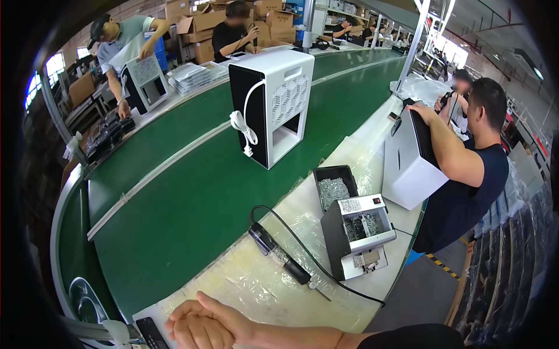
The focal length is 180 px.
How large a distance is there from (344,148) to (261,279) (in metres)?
0.541

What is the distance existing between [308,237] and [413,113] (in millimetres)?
573

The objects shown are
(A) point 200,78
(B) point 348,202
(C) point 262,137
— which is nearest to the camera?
(B) point 348,202

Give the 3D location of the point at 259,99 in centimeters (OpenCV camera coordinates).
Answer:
(-7.4, -16.6, 38.6)

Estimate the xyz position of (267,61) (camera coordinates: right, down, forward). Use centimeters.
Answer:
(-6.2, -28.1, 39.5)

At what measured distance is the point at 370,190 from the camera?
555mm

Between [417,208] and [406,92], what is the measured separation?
936 millimetres

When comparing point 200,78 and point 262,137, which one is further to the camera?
point 200,78

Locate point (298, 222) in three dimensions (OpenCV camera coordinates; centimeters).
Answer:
(1.9, 14.5, 49.2)

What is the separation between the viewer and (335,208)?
1.257 ft

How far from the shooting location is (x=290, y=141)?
0.674 meters

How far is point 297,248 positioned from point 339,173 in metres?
0.277

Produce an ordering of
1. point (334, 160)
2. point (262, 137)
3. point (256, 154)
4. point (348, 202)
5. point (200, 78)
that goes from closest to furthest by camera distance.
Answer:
point (348, 202) → point (262, 137) → point (256, 154) → point (334, 160) → point (200, 78)

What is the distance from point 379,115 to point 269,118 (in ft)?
2.427

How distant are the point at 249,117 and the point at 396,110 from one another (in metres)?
0.987

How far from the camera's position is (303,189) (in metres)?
0.550

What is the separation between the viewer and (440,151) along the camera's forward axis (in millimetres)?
339

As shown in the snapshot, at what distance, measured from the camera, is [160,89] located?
2.674ft

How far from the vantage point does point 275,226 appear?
1.552 feet

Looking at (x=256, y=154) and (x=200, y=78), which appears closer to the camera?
(x=256, y=154)

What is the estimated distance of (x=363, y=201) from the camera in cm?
37.9

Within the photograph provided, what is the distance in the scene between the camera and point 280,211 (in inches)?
19.81
